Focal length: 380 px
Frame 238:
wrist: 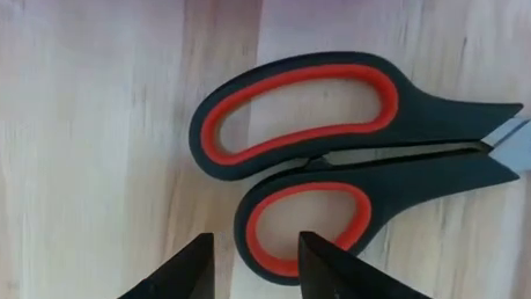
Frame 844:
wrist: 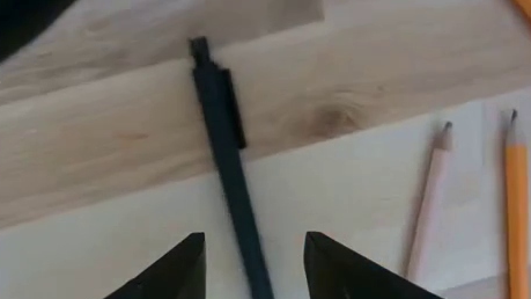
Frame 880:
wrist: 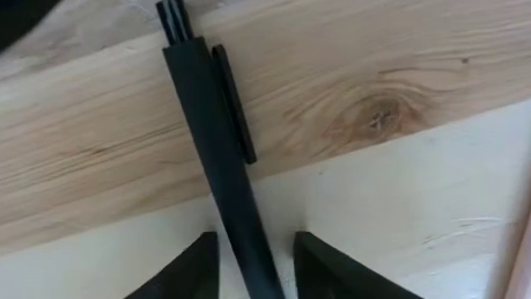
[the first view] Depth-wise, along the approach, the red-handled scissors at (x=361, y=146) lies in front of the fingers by 0.022 metres.
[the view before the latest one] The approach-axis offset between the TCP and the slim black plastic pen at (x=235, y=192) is 0.042 metres.
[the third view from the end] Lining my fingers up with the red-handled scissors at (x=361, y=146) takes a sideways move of 0.034 metres to the right.
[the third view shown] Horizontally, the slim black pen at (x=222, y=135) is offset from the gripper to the left.
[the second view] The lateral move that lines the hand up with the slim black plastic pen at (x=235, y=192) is 0.007 metres to the left.
